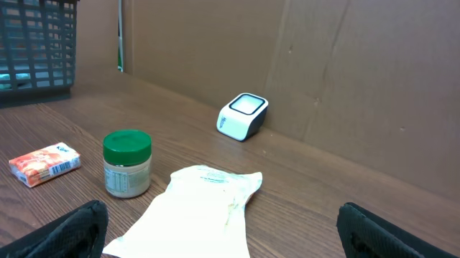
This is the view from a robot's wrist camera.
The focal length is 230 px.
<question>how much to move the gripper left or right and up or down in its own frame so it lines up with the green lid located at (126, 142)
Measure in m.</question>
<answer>The sideways and vertical offset from the gripper's axis to the green lid located at (126, 142) is 0.144 m left and 0.084 m down.</answer>
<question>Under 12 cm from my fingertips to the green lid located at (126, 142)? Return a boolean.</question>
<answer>false</answer>
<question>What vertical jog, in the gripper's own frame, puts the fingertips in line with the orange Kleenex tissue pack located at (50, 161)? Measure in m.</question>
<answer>In the gripper frame, the vertical correction needed to align with the orange Kleenex tissue pack located at (50, 161) is 0.124 m down.</answer>
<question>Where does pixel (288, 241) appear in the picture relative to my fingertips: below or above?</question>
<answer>Pixel (288, 241) appears below the fingertips in the picture.</answer>
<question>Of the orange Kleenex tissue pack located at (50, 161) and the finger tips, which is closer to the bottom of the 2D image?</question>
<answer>The finger tips are closer to the bottom edge than the orange Kleenex tissue pack located at (50, 161).</answer>
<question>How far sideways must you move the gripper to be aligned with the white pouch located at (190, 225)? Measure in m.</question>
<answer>Taken left-right from the claw, the white pouch located at (190, 225) is located 0.047 m left.</answer>
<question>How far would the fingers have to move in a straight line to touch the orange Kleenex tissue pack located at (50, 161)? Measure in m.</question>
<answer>Right now, the orange Kleenex tissue pack located at (50, 161) is 0.379 m from the gripper tips.</answer>
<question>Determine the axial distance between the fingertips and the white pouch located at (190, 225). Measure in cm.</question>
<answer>Depth-wise, along the approach, the white pouch located at (190, 225) lies in front of the fingers by 14.1 cm.</answer>
